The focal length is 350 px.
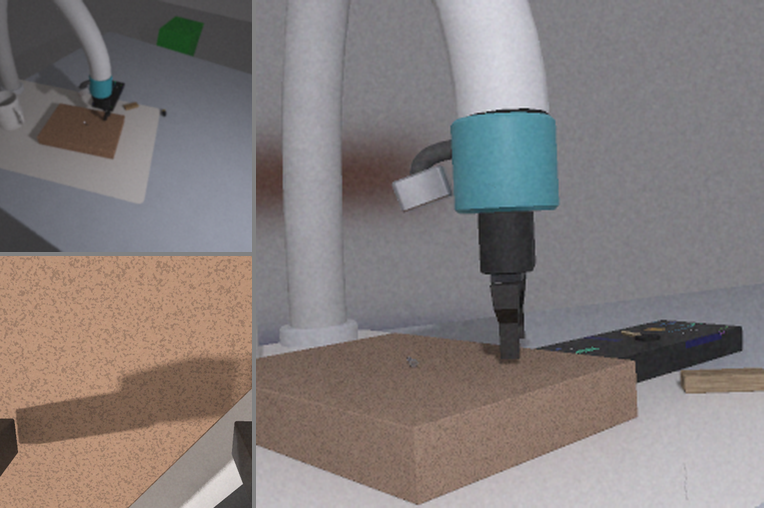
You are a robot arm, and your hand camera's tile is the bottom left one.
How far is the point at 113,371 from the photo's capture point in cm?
11.2

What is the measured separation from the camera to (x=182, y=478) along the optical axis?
166 millimetres

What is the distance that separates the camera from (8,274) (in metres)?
0.105

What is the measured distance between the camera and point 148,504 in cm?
17.3

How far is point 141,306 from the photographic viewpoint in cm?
10.4

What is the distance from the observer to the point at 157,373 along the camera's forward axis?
11.1 centimetres
